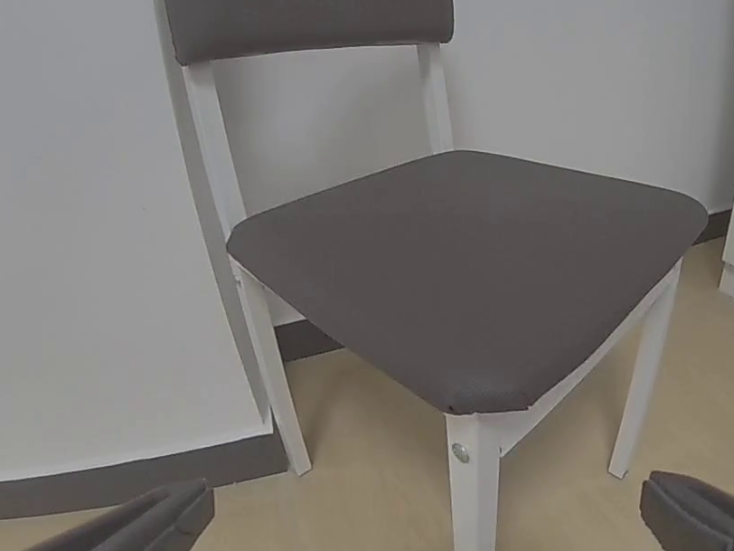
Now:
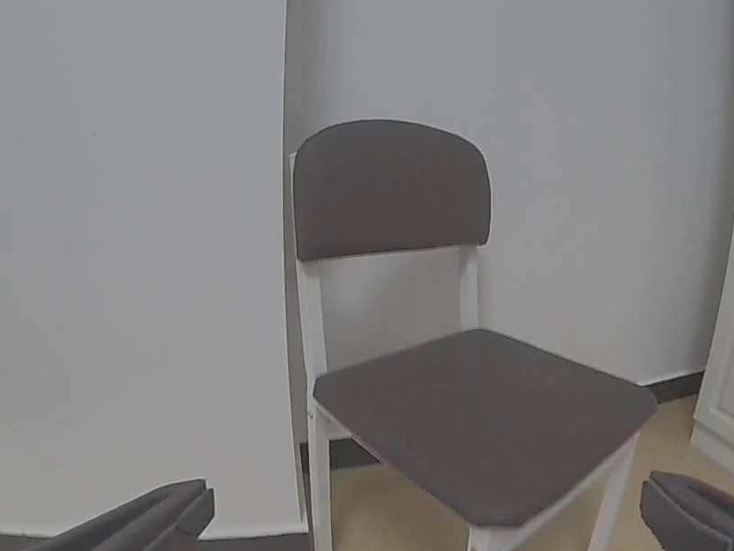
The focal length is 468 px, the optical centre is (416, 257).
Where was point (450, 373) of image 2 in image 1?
[413, 197]
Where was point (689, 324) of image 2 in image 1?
[707, 155]
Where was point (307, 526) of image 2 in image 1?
[271, 426]
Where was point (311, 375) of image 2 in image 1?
[226, 225]
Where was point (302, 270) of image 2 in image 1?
[190, 80]
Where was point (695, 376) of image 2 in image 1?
[721, 215]
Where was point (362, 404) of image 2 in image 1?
[283, 248]
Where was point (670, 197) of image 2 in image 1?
[676, 1]
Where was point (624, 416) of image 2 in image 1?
[668, 229]
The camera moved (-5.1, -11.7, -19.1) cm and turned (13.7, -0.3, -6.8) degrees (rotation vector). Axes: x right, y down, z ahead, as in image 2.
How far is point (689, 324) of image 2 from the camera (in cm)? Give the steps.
Same point in image 1: (707, 155)
Lens distortion: too large to triangulate
Depth by eye ≈ 134.6 cm
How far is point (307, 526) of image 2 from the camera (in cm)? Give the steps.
Same point in image 1: (271, 426)
Lens distortion: too large to triangulate
Depth by eye ≈ 77.1 cm
